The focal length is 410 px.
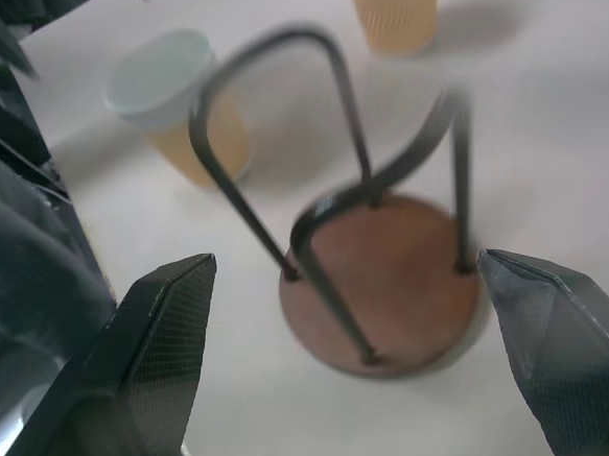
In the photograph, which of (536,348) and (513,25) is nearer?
(536,348)

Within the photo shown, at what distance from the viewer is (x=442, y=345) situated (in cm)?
19.3

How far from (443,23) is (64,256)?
87.8 cm

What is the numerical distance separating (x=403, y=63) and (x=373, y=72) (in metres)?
0.025

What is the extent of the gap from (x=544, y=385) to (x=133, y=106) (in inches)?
9.49

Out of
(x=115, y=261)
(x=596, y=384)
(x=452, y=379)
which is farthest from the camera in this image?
(x=115, y=261)

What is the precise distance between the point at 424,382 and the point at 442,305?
3.8cm

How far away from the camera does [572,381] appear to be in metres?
0.067

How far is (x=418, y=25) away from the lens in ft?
1.008

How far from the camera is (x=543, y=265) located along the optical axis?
0.259ft

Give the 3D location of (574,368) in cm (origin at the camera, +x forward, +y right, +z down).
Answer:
(6.7, 4.5, 2.3)

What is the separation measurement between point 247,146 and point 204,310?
226 millimetres

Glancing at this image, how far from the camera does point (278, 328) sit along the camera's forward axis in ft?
0.743

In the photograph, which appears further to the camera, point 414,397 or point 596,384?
point 414,397

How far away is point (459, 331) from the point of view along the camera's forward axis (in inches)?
7.63

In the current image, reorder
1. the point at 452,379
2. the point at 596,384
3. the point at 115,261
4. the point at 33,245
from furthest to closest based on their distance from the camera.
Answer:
the point at 33,245
the point at 115,261
the point at 452,379
the point at 596,384

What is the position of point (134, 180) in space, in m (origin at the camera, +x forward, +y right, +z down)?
(0.333, -0.137, -0.039)

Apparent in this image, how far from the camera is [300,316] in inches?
8.72

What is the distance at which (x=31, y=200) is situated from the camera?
871 millimetres

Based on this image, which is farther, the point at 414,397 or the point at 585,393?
the point at 414,397

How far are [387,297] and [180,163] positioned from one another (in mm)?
163

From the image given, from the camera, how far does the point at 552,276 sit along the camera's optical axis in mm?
74

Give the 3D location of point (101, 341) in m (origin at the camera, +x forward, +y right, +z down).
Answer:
(0.063, -0.031, 0.018)
